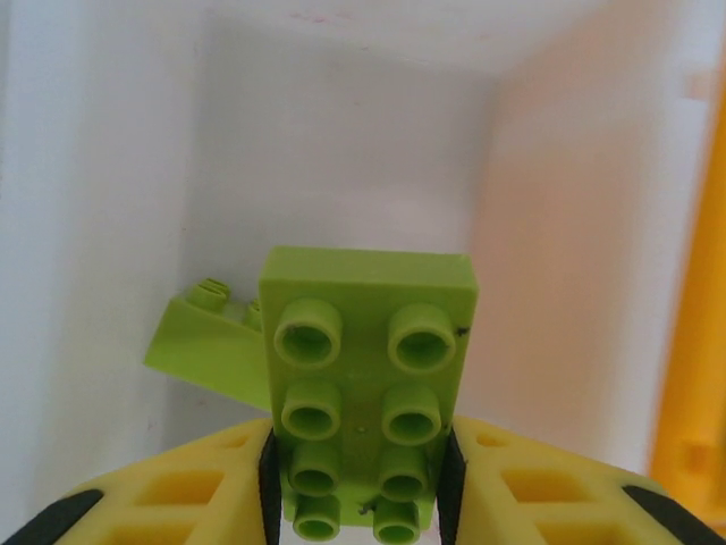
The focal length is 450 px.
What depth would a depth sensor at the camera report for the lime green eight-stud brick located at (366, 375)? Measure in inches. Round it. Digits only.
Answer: 3
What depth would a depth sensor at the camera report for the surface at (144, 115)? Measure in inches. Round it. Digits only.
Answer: 5
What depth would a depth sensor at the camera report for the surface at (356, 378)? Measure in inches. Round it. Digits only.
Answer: 3
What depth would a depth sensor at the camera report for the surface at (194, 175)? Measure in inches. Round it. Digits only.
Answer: 6
